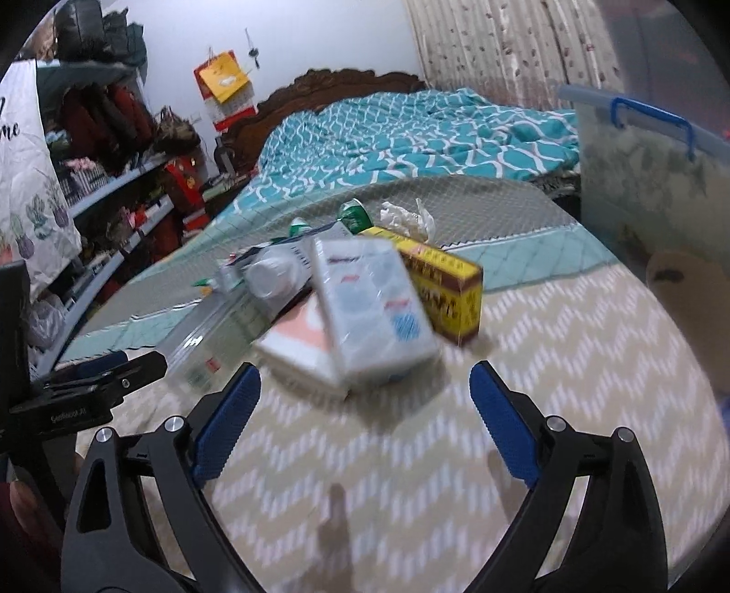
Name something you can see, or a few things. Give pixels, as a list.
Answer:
- wall (320, 36)
- clear storage bin (649, 173)

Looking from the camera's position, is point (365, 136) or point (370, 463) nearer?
point (370, 463)

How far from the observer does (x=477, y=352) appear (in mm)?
191

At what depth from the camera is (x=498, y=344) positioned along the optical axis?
19.1 cm

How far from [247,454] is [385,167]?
2.023 feet

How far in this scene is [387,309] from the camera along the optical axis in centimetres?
17.3

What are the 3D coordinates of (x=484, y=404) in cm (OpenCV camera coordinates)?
(4.6, 4.2, 9.6)

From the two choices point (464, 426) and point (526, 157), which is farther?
point (526, 157)

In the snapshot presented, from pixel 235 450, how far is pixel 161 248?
200.5cm

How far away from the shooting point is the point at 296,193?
24.50 inches

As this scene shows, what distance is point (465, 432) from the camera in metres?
0.149

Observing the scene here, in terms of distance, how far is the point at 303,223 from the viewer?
33.0 cm

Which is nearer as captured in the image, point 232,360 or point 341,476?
point 341,476

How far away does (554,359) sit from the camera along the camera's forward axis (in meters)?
0.165

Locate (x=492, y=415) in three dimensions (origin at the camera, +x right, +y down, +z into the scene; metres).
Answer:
(0.047, 0.044, 0.088)

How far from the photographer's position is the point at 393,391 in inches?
7.33

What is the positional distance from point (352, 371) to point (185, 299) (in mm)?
372

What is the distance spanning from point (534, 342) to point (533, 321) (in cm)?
2.2
